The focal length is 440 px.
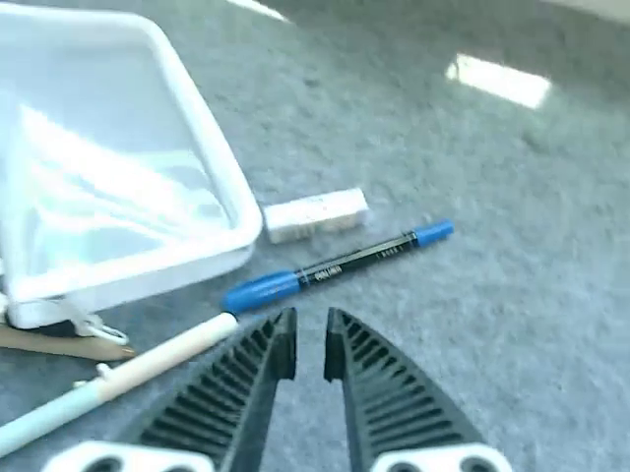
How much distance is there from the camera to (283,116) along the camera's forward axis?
0.307 meters

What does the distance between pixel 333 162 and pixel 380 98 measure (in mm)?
68

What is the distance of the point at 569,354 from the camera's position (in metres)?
0.241

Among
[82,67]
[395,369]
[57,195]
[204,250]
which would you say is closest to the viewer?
[395,369]

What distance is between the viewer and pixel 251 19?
350mm

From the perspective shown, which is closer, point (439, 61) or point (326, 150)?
point (326, 150)

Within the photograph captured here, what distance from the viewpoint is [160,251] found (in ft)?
0.743

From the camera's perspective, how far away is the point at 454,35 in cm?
35.7

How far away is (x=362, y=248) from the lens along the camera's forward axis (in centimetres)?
26.3

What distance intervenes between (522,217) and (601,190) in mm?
64

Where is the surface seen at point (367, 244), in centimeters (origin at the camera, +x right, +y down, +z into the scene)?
(2.5, 0.5, 26.5)

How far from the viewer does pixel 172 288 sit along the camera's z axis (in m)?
0.241

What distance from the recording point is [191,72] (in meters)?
0.319

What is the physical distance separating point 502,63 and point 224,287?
271 millimetres

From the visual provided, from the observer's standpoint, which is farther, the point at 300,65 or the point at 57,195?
the point at 300,65

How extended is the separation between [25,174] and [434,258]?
9.69 inches

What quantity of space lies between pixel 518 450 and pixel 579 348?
6.7 centimetres

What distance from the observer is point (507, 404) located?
0.227 metres

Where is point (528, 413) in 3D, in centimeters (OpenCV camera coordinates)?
(10.2, 9.0, 22.6)

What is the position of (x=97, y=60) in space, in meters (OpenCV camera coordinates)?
(-0.162, -0.125, 0.317)

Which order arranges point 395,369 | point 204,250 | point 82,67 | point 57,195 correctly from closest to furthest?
point 395,369
point 204,250
point 57,195
point 82,67

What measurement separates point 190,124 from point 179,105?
2.1 cm

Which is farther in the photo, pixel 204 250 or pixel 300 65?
pixel 300 65
